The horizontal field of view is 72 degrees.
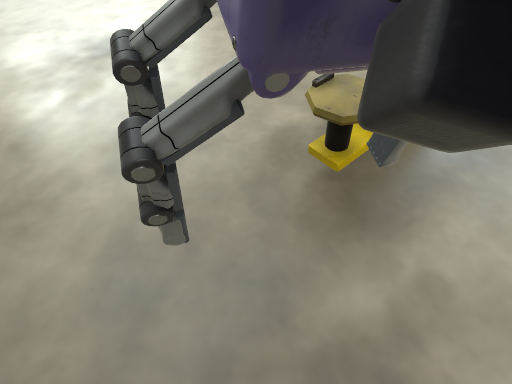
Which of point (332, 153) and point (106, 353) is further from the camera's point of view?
point (332, 153)

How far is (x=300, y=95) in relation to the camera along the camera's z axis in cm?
94.0

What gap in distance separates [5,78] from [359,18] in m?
1.274

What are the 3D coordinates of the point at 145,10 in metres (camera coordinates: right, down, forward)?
(-0.424, -0.697, 1.352)

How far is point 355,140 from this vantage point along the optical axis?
27.74 inches

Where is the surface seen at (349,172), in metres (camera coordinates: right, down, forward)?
(0.198, -0.041, 0.746)

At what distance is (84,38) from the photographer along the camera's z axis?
3.983 ft

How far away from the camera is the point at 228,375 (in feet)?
1.627

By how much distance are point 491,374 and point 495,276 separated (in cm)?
16.2

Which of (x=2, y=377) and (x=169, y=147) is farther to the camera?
(x=2, y=377)

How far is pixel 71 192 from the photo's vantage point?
739 millimetres

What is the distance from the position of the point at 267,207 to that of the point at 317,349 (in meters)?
0.276

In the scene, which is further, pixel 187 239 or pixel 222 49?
pixel 222 49

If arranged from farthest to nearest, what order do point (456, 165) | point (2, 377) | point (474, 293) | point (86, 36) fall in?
1. point (86, 36)
2. point (456, 165)
3. point (474, 293)
4. point (2, 377)

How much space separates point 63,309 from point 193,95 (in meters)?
0.581

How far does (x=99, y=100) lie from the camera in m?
0.961

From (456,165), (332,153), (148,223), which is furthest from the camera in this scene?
(456,165)

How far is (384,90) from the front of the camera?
0.061m

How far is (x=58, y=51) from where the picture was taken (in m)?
1.158

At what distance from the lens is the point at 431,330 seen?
0.526 m

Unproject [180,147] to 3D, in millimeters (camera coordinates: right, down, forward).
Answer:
(-26, -15, 122)

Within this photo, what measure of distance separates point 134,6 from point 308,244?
1.250 metres

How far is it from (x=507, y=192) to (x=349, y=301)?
410mm
